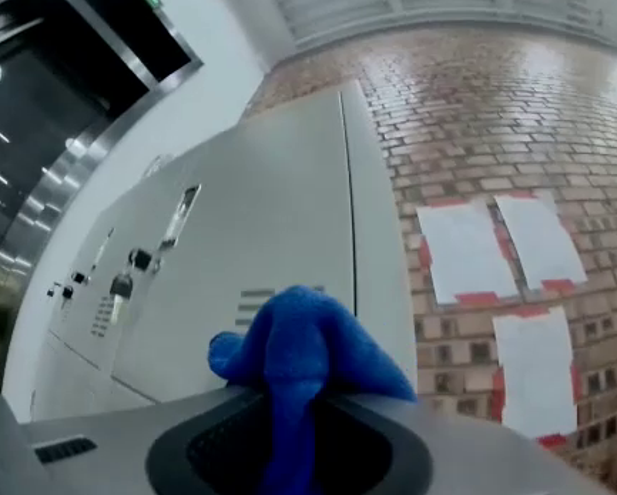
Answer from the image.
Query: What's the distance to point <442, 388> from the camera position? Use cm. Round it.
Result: 37 cm
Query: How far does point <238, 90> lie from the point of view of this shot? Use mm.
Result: 1800 mm
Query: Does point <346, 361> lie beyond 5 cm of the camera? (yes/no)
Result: Yes
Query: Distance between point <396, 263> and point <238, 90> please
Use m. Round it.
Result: 2.36 m
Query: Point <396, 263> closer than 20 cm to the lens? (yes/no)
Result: Yes
